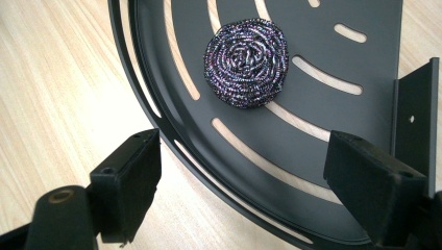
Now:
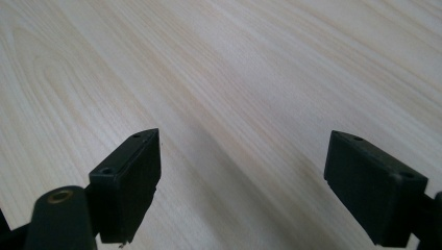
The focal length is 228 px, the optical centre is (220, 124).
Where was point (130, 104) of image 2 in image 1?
out of view
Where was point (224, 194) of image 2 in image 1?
out of view
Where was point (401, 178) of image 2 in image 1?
on the gripper
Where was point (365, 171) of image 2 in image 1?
on the gripper
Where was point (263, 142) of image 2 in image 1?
out of view
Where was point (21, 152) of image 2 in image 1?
out of view
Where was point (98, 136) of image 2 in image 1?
out of view
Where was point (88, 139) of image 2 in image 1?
out of view
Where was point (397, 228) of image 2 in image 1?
on the gripper
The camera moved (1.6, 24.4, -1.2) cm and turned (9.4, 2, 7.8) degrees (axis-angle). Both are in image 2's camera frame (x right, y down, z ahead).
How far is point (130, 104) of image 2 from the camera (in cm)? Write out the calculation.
Match in image 1: out of view, so can't triangulate
Depth by eye ≈ 14.5 cm
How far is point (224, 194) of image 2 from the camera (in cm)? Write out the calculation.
Match in image 1: out of view, so can't triangulate
Depth by eye ≈ 12.3 cm
